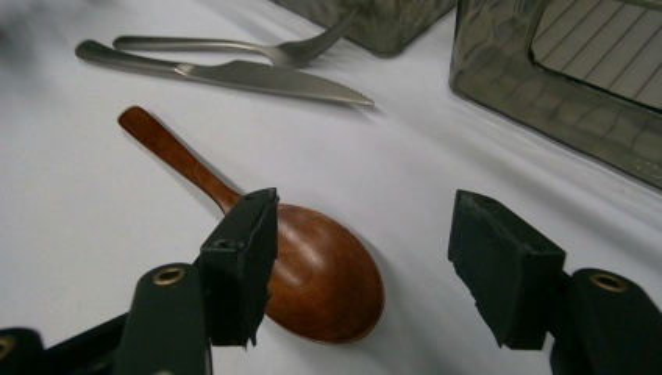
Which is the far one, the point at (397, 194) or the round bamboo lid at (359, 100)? I can't answer that: there isn't a round bamboo lid in the photo.
Find the worktop. Give the pixel, then the depth in centimetres. (71, 235), 17 centimetres
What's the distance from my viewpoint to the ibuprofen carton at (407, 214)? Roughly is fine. I can't find the ibuprofen carton in this picture.
